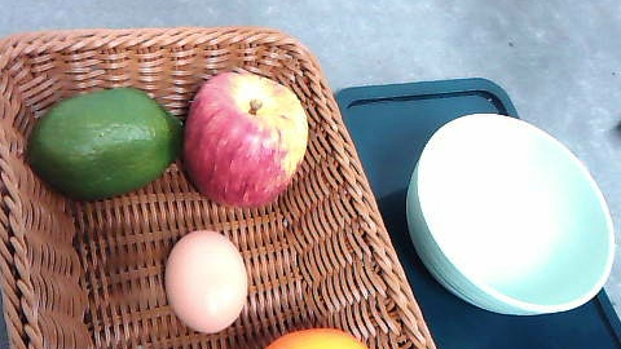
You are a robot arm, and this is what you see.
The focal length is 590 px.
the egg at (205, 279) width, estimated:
4.3 centimeters
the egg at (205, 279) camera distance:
30.6 centimeters
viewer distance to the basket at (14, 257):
26.9 centimeters
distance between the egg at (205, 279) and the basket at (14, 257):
9.1 centimeters
